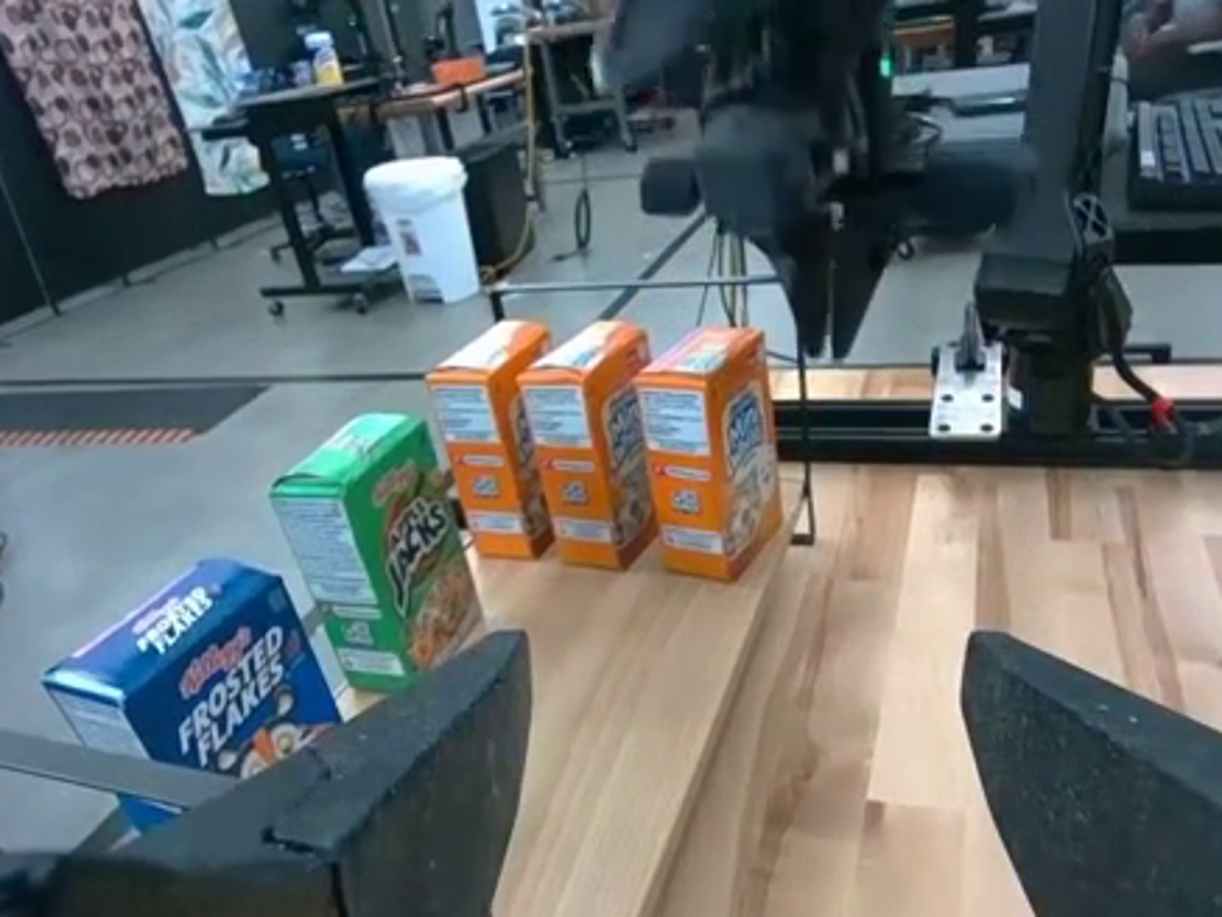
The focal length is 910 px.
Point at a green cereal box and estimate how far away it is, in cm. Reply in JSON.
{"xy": [364, 513], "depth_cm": 40.8}
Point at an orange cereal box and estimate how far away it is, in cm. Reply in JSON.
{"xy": [577, 381], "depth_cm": 47.1}
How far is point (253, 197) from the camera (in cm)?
597.1
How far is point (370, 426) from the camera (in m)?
0.441
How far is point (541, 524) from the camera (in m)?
0.545
